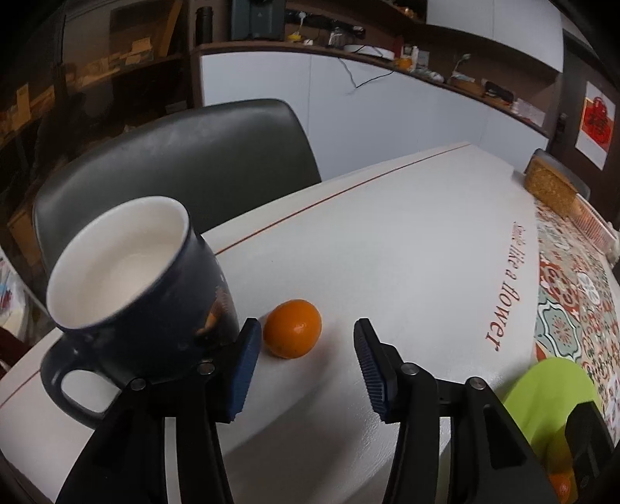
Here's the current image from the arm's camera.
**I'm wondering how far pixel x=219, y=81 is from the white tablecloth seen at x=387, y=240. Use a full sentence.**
The straight-line distance between the white tablecloth seen at x=387, y=240 and pixel x=219, y=81 is 656 millimeters.

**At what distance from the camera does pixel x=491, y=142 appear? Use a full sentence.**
Pixel x=491, y=142 sits 1078 millimeters from the camera.

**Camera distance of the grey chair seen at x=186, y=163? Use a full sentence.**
Looking through the camera, the grey chair seen at x=186, y=163 is about 226 millimeters away.

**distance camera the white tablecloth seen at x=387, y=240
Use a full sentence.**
From the look of it, the white tablecloth seen at x=387, y=240 is 216 millimeters from the camera.

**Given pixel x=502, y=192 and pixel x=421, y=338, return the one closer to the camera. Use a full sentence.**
Of pixel x=502, y=192 and pixel x=421, y=338, the shallower in depth is pixel x=421, y=338.

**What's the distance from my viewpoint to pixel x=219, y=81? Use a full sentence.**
Relative to the camera, pixel x=219, y=81 sits at a depth of 498 millimeters.

